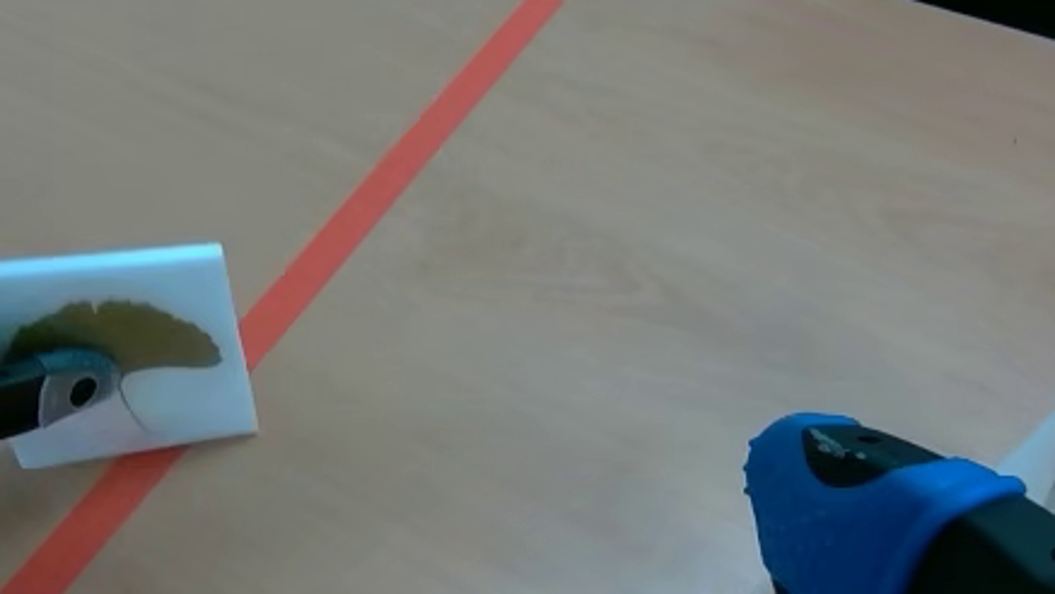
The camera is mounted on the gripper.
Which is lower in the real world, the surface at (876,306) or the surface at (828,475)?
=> The surface at (876,306).
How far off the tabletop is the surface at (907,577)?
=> 0.233 m.
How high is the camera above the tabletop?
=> 0.312 m.
